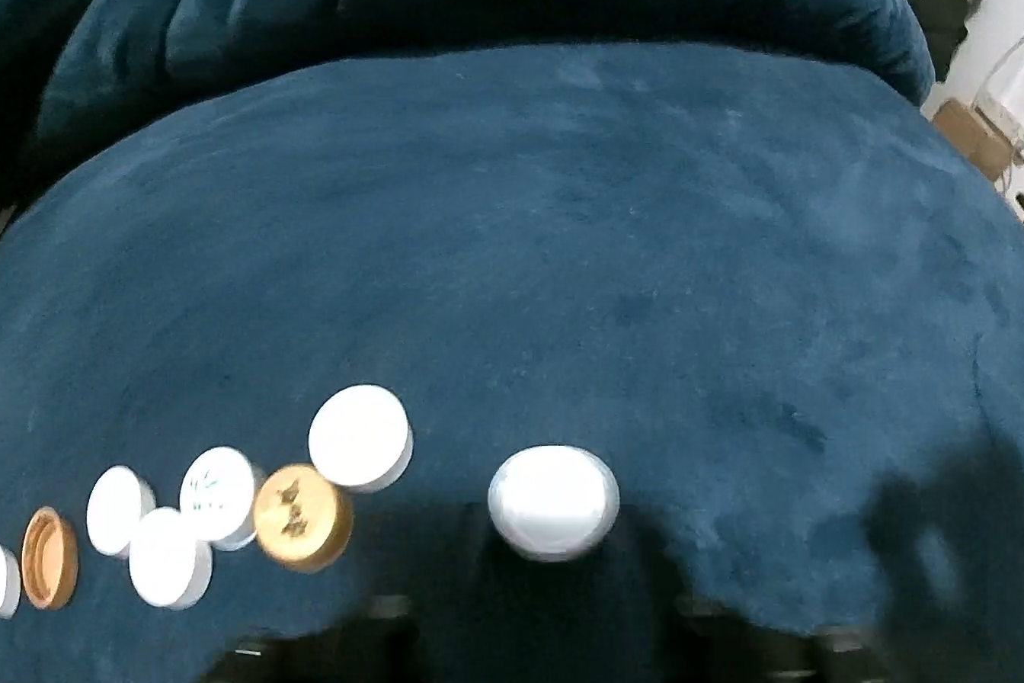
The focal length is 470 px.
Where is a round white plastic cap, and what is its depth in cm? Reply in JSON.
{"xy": [554, 511], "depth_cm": 11.5}
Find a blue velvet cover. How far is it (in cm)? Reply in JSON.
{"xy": [629, 237], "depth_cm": 18.3}
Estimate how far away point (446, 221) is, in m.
0.181
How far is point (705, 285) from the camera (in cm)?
17.3
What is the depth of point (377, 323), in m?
0.156
